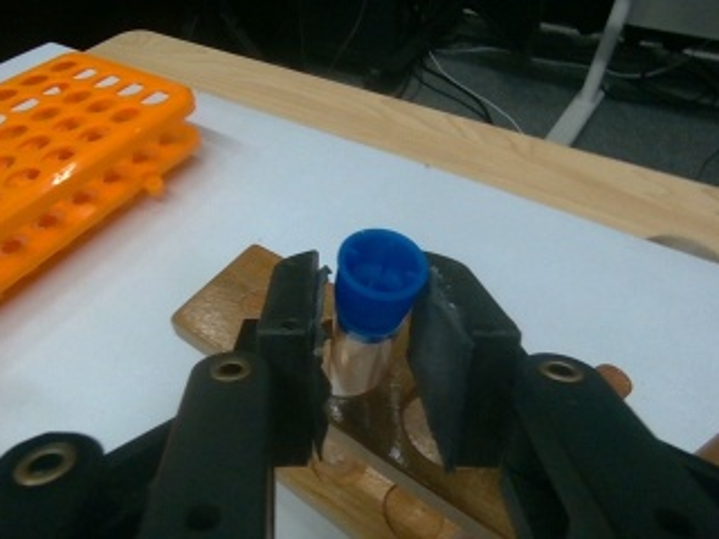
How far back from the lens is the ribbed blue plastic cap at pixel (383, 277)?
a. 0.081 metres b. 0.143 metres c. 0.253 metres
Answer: a
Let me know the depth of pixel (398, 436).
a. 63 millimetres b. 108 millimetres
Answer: b
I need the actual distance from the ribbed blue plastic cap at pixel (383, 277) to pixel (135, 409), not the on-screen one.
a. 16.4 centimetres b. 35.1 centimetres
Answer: a
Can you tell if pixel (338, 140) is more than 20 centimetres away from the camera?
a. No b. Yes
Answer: b
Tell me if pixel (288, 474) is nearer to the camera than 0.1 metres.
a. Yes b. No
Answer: b
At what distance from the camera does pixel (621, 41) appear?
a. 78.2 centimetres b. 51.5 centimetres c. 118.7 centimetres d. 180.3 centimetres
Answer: d
